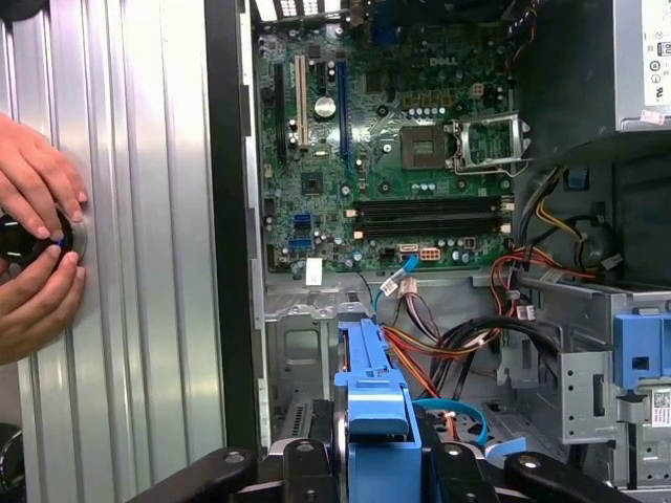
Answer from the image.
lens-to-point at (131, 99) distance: 42.3 cm
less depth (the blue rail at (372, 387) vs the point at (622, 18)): the blue rail at (372, 387)
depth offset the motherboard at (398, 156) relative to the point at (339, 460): 28.6 cm
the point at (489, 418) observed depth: 40.4 cm
